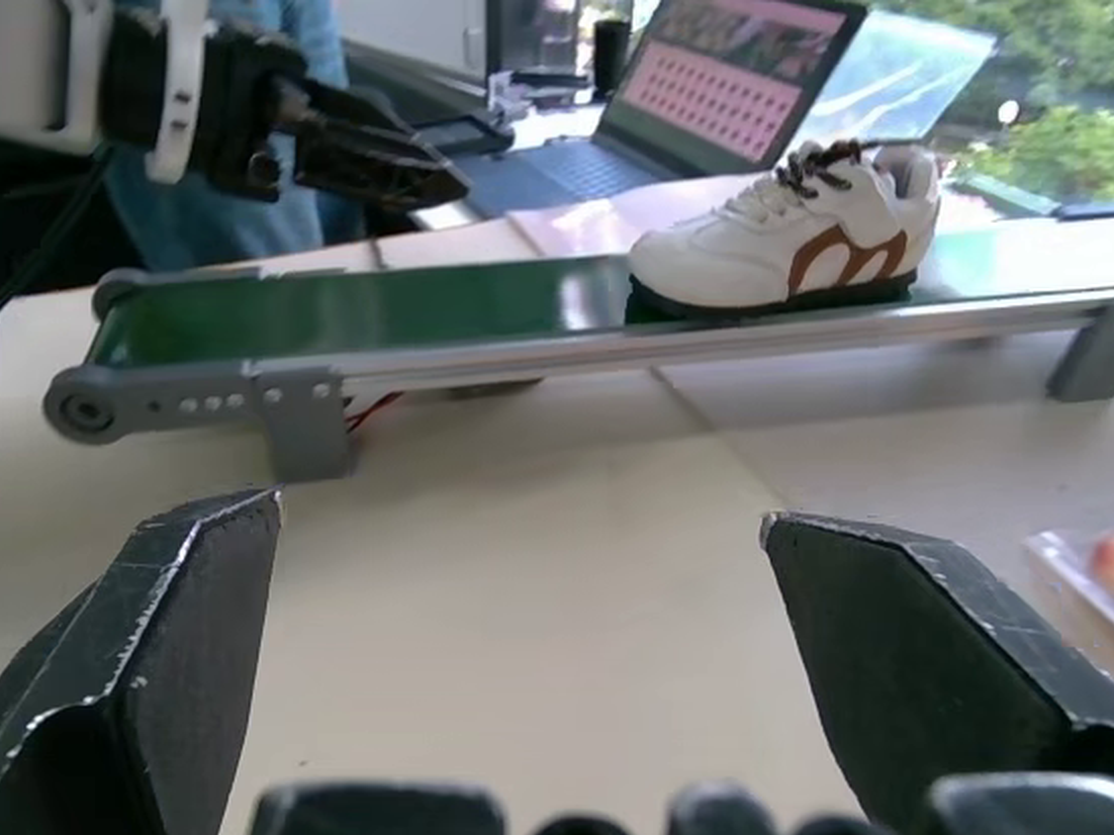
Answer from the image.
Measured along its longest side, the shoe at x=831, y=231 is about 140 mm.
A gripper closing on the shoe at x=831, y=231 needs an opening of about 63 mm.
